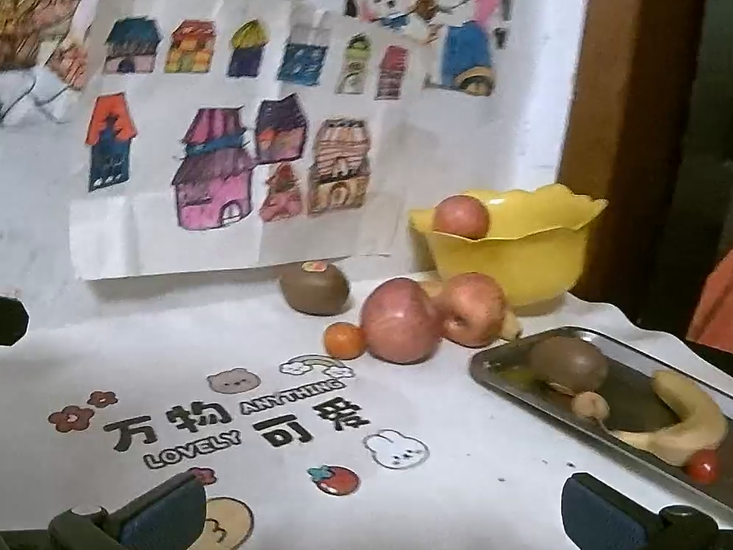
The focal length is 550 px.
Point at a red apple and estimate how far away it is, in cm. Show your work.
Location: (473, 304)
Endpoints: (465, 273), (481, 346)
Apparent size = √((481 − 465)² + (346 − 273)²) = 75 px
True size ≈ 6.8 cm
Depth = focal length × true size / apparent size = 550 × 6.8 / 75 = 49.9 cm
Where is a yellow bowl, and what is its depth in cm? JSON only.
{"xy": [534, 244], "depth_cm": 51.7}
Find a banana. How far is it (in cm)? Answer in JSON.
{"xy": [702, 427], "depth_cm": 35.9}
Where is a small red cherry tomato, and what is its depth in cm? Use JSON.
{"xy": [702, 467], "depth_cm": 33.0}
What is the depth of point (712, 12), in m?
0.646
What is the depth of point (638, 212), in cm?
75.6
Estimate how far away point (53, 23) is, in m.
0.311
